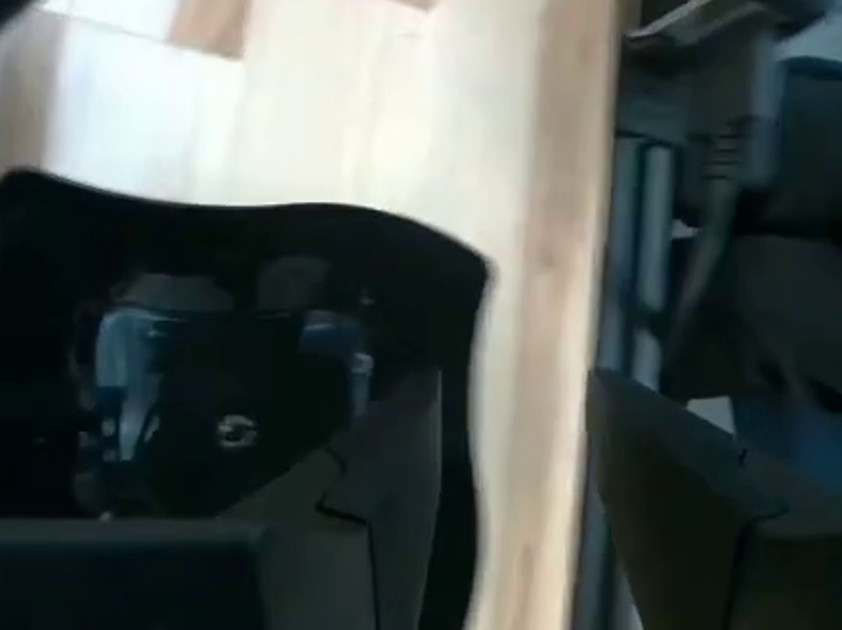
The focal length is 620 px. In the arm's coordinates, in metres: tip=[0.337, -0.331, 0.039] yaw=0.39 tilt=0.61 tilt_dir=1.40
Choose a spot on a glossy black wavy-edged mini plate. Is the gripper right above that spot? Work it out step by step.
Glossy black wavy-edged mini plate: pixel (203, 382)
Going straight down, the gripper lands at: (486, 400)
Gap right in the picture ≈ -0.053 m
Gap up in the picture ≈ 0.003 m
Picture right, in the arm's axes = (cos(yaw), sin(yaw)) = (cos(0.39), sin(0.39)) = (0.925, 0.380)
Picture up, in the arm's axes = (-sin(yaw), cos(yaw)) = (-0.380, 0.925)
Move = gap right × picture right + gap up × picture up = -0.053 × (0.925, 0.380) + 0.003 × (-0.380, 0.925) = (-0.050, -0.017) m
Target = tip + move = (0.337, -0.331) + (-0.050, -0.017) = (0.287, -0.348) m
Length of the move = √((-0.050)² + (-0.017)²) = 0.053 m
Lined up (within 0.02 m)? 0.053 ≥ 0.02, so no
